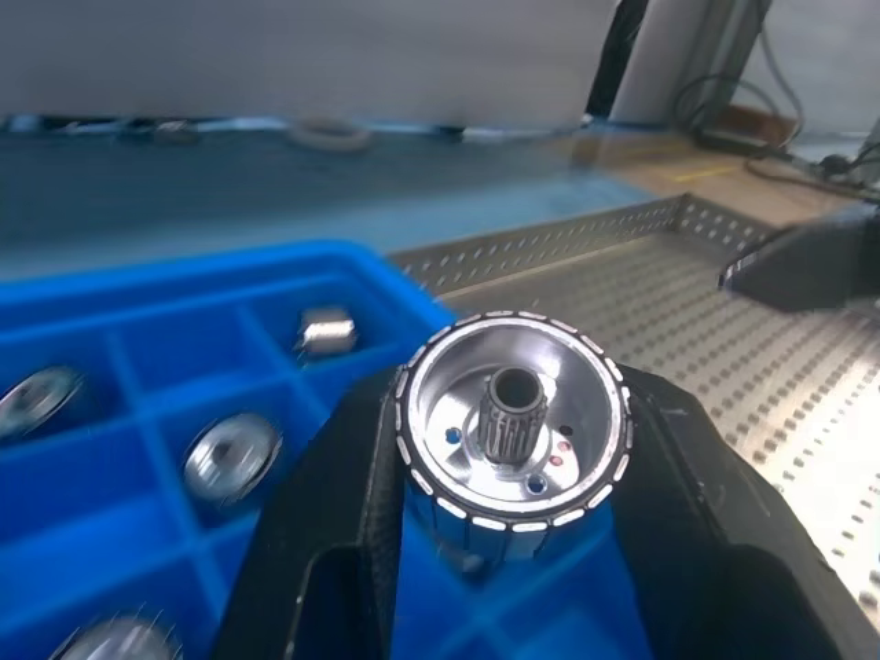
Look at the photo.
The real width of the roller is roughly 3.4 centimeters.
